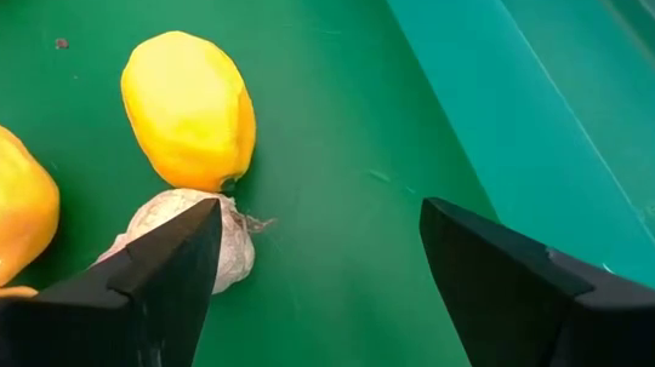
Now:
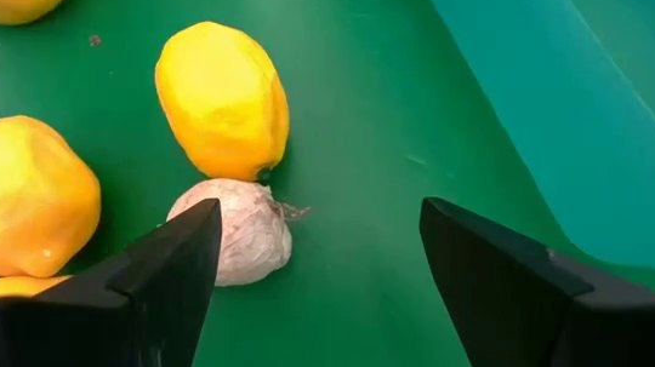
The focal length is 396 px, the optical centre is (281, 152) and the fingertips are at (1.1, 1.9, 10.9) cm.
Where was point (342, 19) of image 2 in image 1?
[311, 35]
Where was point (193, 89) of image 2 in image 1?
[159, 98]
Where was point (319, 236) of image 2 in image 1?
[283, 248]
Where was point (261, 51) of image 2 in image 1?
[230, 64]
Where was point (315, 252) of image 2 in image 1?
[279, 264]
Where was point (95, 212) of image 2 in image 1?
[52, 220]
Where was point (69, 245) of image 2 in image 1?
[23, 254]
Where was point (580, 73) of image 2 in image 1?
[530, 99]
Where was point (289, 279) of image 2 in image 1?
[252, 290]
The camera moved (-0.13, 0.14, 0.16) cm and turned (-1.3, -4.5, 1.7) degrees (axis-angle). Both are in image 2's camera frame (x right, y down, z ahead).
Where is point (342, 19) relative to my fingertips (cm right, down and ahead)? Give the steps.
Match in image 1: (311, 35)
Lens distortion: small
Corrected for the turn = (311, 35) rotated by (1.3, 4.5, -1.7) degrees = (339, 23)
Disparity in y = 23 - 19 = 4 px, too small to triangulate
Estimated depth ≈ 21.2 cm
Right of the camera = (x - centre x) × depth / focal length = (342 - 281) × 21.2 / 396 = 3.3 cm
Down from the camera = (y - centre y) × depth / focal length = (19 - 152) × 21.2 / 396 = -7.1 cm
Offset = (right, down, depth) - fingertips = (3.3, -7.1, 21.2) - (1.1, 1.9, 10.9) = (2.2, -9.0, 10.3) cm
Would the fingertips close on that exact spot? no
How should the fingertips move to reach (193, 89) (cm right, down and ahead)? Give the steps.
Match in image 1: (159, 98)
Lens distortion: small
Corrected for the turn = (159, 98) rotated by (1.3, 4.5, -1.7) degrees = (190, 93)
Disparity in y = 93 - 89 = 4 px, too small to triangulate
Estimated depth ≈ 15.0 cm
Right of the camera = (x - centre x) × depth / focal length = (193 - 281) × 15.0 / 396 = -3.3 cm
Down from the camera = (y - centre y) × depth / focal length = (89 - 152) × 15.0 / 396 = -2.4 cm
Offset = (right, down, depth) - fingertips = (-3.3, -2.4, 15.0) - (1.1, 1.9, 10.9) = (-4.4, -4.3, 4.1) cm
Would the fingertips close on that exact spot? no
